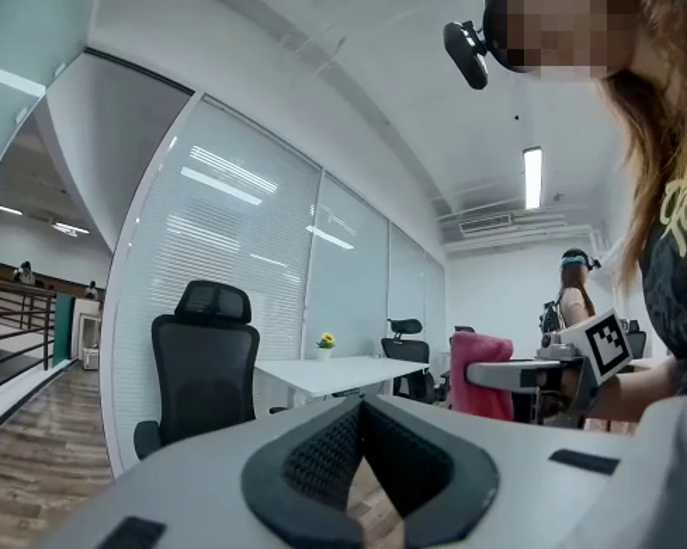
Work out how far pixel (x=420, y=367) is from the camera's viewpoint.
Answer: 4.7 ft
Work out how far pixel (x=475, y=179) is from the camera's viewpoint.
Answer: 9.5 ft
Work out how far pixel (x=519, y=239) is from the camera's viewpoint.
Answer: 10.0 ft
Work out how far pixel (x=354, y=320) is from the camera's viewpoint.
Answer: 6.0 ft
Work out how far pixel (x=184, y=355) is from the camera's viewpoint.
Answer: 2.6 ft
